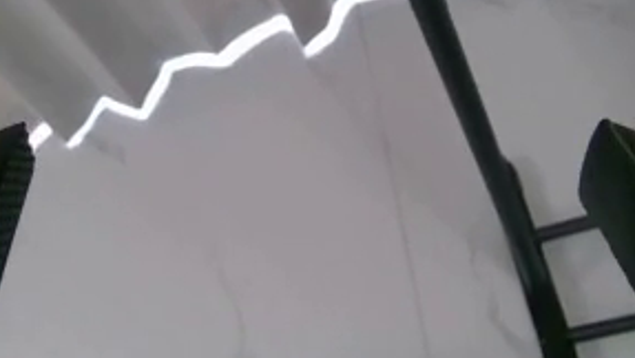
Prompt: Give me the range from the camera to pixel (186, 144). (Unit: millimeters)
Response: 1323

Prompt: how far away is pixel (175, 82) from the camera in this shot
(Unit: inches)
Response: 56.2

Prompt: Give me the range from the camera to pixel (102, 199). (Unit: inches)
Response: 52.0

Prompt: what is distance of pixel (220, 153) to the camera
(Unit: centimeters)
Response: 127.9

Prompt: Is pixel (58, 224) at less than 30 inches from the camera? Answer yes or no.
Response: no

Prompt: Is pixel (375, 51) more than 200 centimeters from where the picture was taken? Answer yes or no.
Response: no

